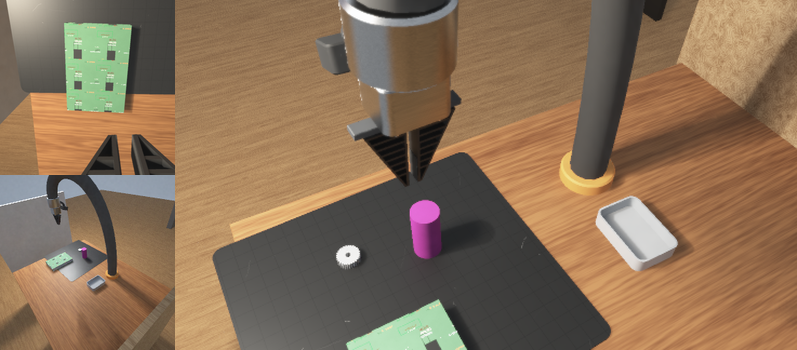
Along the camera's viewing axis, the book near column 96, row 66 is 0.379 metres out.
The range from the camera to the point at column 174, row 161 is 0.480 metres.
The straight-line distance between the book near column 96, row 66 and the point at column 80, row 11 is 0.110 metres.
